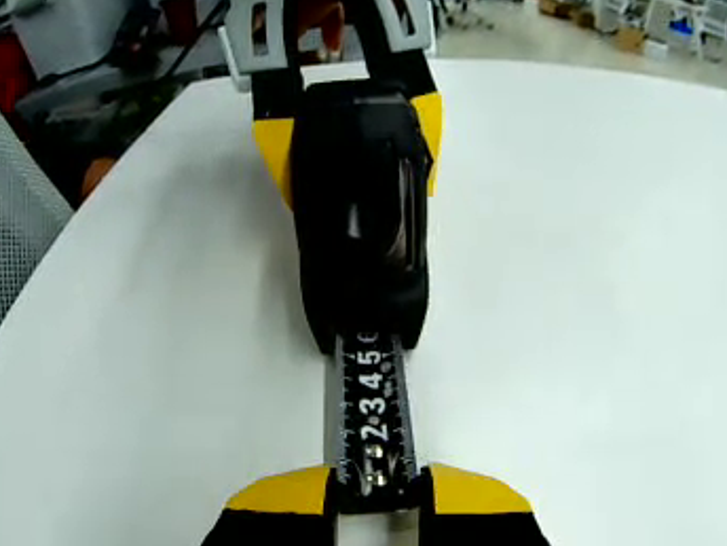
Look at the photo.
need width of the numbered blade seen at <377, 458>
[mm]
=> 22mm.
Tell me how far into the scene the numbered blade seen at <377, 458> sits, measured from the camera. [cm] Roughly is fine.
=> 12cm.
